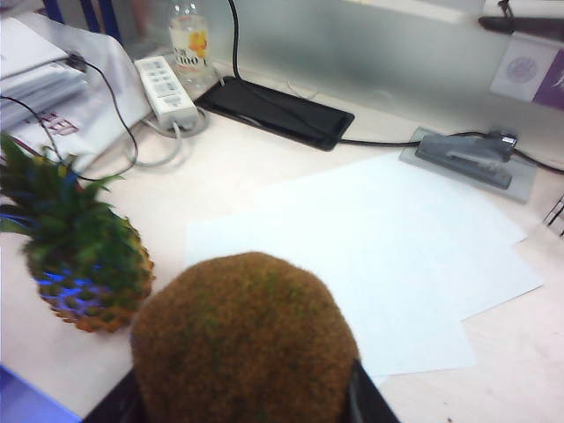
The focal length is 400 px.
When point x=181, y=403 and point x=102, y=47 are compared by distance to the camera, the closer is point x=181, y=403.
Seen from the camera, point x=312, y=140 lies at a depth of 24.6 inches.
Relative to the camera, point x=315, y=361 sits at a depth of 3.3 inches.
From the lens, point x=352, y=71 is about 26.7 inches away.
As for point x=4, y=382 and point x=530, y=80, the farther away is point x=530, y=80.
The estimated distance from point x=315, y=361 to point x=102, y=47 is 27.9 inches.
